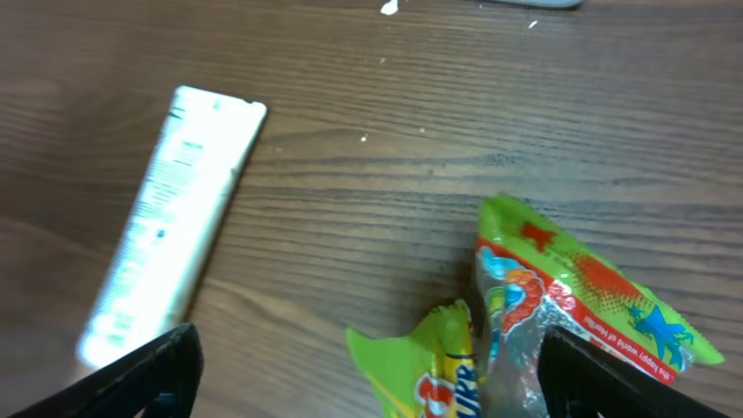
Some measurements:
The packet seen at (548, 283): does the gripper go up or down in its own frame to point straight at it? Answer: down
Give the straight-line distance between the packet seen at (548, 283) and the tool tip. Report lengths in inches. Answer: approx. 3.9 inches
